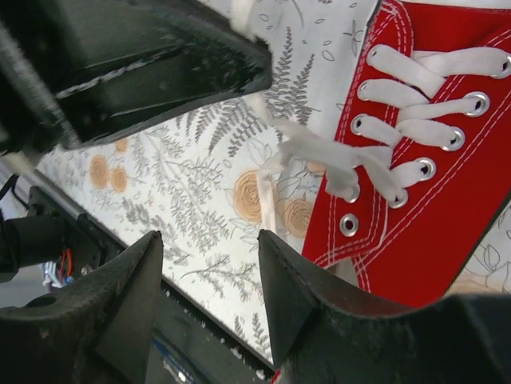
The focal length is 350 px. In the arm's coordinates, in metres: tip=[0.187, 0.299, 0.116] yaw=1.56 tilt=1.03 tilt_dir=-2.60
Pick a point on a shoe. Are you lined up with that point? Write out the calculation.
Shoe: at (437, 146)
Going straight down, the gripper lands at: (319, 214)
Error right in the picture ≈ 0.075 m
Error up in the picture ≈ 0.039 m
Picture right, in the arm's axes = (cos(yaw), sin(yaw)) = (cos(1.56), sin(1.56)) = (0.011, 1.000)
Picture up, in the arm's axes = (-sin(yaw), cos(yaw)) = (-1.000, 0.011)
Move = error right × picture right + error up × picture up = 0.075 × (0.011, 1.000) + 0.039 × (-1.000, 0.011) = (-0.038, 0.075) m
Goal = tip + move = (0.187, 0.299) + (-0.038, 0.075) = (0.149, 0.374) m
Distance to move = √((-0.038)² + 0.075²) = 0.084 m
Lined up (within 0.02 m)? 0.084 ≥ 0.02, so no
